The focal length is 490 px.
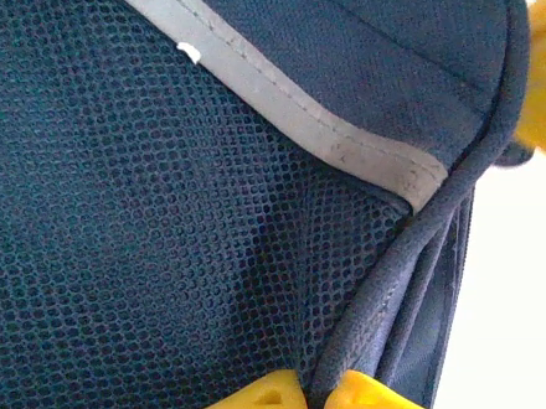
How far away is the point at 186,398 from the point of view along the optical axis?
3.72 inches

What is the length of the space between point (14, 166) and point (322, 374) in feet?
0.226

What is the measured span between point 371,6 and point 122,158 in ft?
0.189

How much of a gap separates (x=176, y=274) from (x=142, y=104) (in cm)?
3.4

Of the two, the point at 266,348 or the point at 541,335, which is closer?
the point at 266,348

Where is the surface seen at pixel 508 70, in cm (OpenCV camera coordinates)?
(4.3, -2.4, 8.6)

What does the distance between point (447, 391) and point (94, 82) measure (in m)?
0.208

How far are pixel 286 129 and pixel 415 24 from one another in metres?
0.032

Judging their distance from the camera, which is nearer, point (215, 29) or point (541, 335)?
point (215, 29)

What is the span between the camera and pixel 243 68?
0.097 m

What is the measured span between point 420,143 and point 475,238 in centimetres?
18.6

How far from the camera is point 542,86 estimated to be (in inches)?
4.05

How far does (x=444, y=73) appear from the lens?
0.091m

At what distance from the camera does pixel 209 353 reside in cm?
9.6

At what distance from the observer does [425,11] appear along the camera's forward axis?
0.094 m

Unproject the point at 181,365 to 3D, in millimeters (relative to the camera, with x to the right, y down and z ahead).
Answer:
(-18, 31, 95)

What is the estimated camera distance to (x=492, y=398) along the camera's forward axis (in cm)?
23.1

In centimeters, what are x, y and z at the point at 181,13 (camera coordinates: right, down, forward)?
(-1.7, -3.7, 9.6)

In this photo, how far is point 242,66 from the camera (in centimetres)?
9.7

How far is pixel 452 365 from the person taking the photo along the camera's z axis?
229mm
